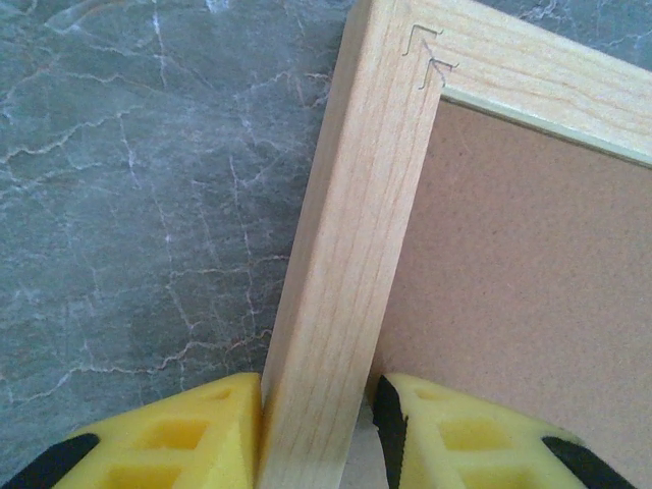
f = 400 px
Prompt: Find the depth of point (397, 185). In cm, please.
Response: 8.2 centimeters

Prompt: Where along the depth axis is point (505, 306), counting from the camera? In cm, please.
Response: 11.1 centimeters

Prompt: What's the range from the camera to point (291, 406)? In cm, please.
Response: 8.3 centimeters

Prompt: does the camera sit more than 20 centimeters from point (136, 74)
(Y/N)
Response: N

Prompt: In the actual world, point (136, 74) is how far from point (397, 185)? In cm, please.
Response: 6.4 centimeters

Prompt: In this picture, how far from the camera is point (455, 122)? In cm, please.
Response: 9.8 centimeters

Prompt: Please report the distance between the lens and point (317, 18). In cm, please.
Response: 9.7 centimeters

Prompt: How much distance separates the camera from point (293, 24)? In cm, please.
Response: 9.6 centimeters

